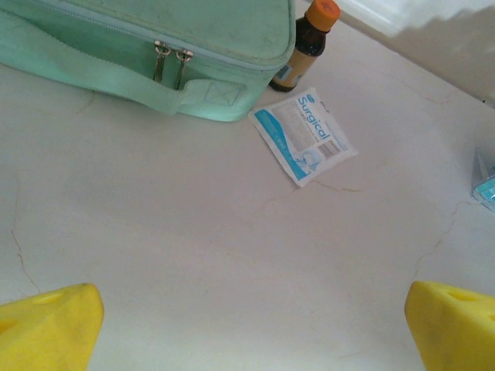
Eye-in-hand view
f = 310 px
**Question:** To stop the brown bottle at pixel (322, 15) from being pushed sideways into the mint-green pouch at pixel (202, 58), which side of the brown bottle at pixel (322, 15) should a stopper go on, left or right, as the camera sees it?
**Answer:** left

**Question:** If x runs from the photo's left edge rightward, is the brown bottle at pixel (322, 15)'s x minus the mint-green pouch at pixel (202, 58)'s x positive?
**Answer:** yes

